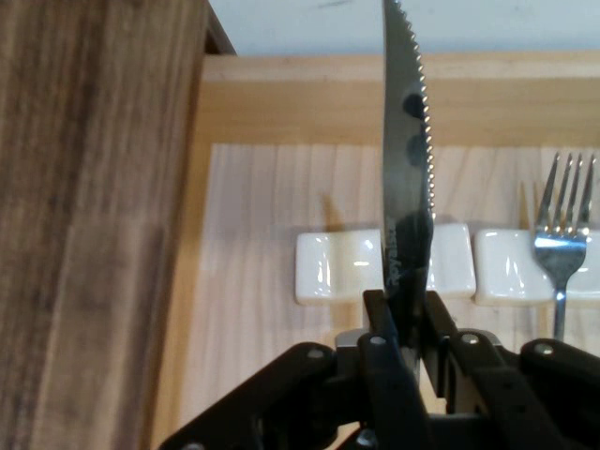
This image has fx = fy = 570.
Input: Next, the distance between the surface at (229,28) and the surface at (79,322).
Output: approx 27.8 centimetres
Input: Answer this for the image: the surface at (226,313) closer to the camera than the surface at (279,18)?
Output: yes
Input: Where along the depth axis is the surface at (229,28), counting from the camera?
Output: Estimated at 45.2 centimetres.
